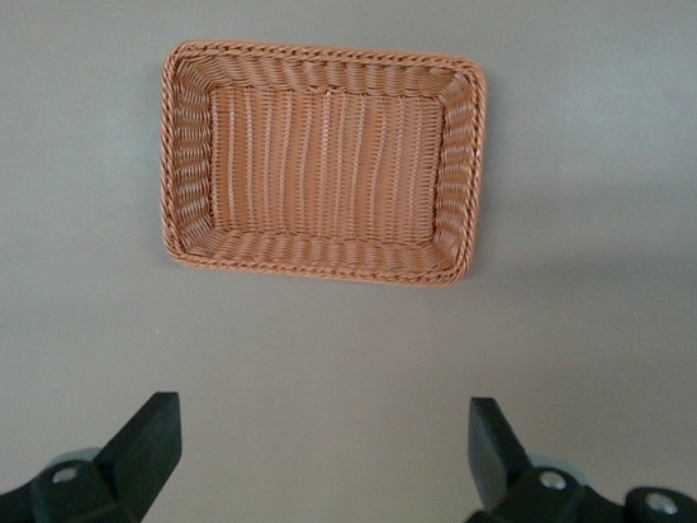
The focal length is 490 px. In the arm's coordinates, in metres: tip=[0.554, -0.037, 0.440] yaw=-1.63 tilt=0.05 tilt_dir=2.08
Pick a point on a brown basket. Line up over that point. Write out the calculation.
Brown basket: at (319, 162)
Where the gripper would land: (363, 249)
Offset right in the image ≈ -0.050 m
Offset up in the image ≈ 0.103 m
Image right, in the arm's axes = (cos(yaw), sin(yaw)) = (cos(-1.63), sin(-1.63)) = (-0.059, -0.998)
Image up, in the arm's axes = (-sin(yaw), cos(yaw)) = (0.998, -0.059)
Move = offset right · image right + offset up · image up = -0.050 · (-0.059, -0.998) + 0.103 · (0.998, -0.059) = (0.106, 0.044) m
Target = tip + move = (0.554, -0.037) + (0.106, 0.044) = (0.660, 0.007) m
Distance to move = √(0.106² + 0.044²) = 0.115 m
Lined up already (within 0.02 m)? 0.115 ≥ 0.02, so no
